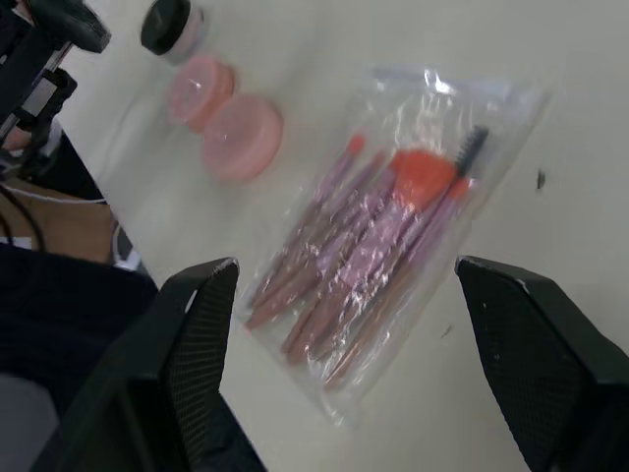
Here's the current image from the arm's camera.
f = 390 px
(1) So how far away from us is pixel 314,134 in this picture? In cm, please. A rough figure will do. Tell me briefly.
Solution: Pixel 314,134 lies at roughly 21 cm from the camera.
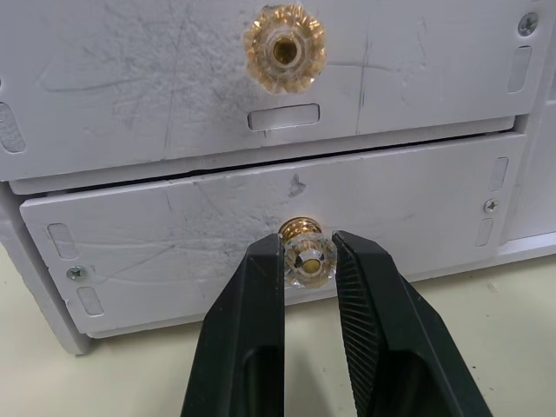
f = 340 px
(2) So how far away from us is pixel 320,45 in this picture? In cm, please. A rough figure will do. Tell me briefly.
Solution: Pixel 320,45 lies at roughly 8 cm from the camera.
